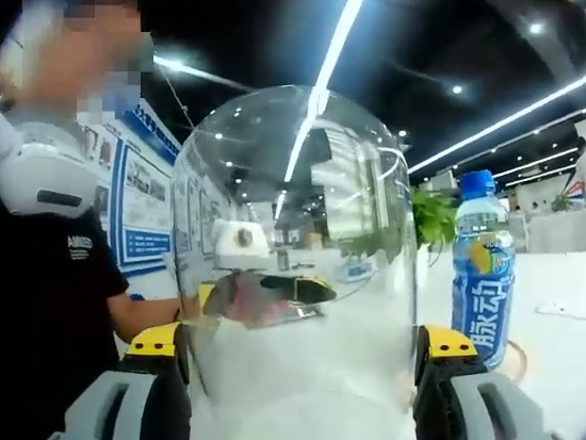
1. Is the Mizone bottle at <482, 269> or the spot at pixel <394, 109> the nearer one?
The Mizone bottle at <482, 269> is closer.
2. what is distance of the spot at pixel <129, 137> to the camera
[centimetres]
About 166.1cm.
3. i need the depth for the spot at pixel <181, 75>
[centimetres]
That's 208.6cm.
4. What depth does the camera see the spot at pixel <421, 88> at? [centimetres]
230.1cm or so.
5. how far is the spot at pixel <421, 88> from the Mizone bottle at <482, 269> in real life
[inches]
Roughly 126.3in in a straight line.
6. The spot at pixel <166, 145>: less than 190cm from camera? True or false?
false
